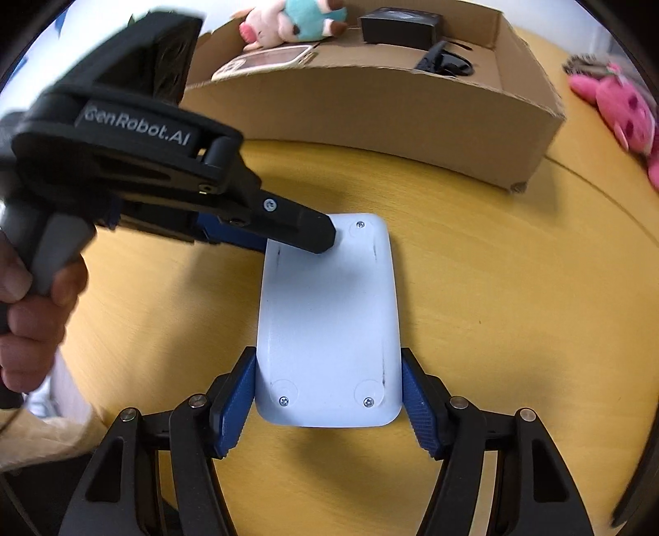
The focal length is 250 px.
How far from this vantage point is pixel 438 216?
0.123 m

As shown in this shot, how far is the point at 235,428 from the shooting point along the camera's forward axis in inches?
3.04

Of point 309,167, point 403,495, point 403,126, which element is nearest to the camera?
point 403,495

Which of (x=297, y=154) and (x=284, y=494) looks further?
(x=297, y=154)

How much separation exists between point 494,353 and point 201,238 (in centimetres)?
15.9

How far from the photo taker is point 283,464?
10.4 centimetres

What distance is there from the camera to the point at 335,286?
111 mm

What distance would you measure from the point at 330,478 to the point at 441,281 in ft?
0.365

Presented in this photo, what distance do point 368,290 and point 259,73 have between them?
0.468 feet

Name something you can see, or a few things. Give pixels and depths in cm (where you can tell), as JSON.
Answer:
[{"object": "plush toy", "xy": [297, 20]}, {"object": "pink plush", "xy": [618, 111]}, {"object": "open cardboard box", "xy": [412, 107], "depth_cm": 10.6}, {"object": "yellow wooden table", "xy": [514, 310], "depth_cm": 10.2}, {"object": "black case", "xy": [399, 27]}, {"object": "pink-white gadget", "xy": [268, 62]}]

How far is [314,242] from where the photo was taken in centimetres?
10.7

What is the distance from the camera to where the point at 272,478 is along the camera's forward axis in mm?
102

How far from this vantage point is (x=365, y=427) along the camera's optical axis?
103mm

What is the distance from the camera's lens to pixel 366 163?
144 mm

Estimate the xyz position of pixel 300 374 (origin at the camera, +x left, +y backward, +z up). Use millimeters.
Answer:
(11, -101, -38)

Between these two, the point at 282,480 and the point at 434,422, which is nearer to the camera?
the point at 434,422

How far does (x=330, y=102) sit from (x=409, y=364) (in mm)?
148

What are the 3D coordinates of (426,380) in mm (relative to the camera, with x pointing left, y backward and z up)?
(-38, -87, -37)
